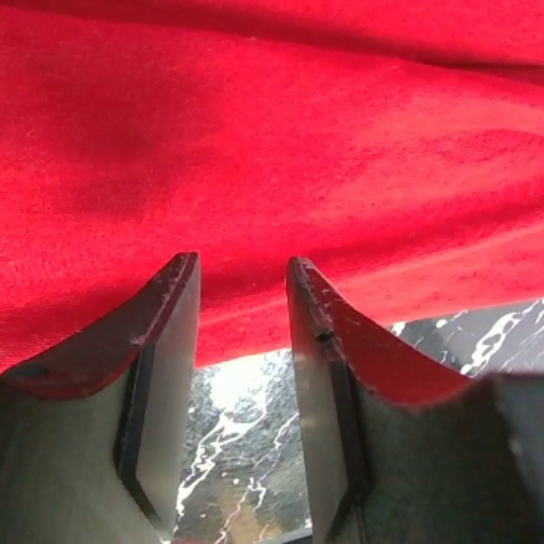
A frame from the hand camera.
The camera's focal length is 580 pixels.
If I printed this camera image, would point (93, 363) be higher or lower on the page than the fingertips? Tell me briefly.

In the camera image, point (93, 363) appears lower than the fingertips.

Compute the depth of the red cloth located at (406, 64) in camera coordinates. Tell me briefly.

16.2 centimetres.

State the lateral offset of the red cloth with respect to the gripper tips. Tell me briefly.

About 4.6 centimetres to the right.

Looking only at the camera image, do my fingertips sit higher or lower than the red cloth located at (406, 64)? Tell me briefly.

The fingertips are lower in the camera image.

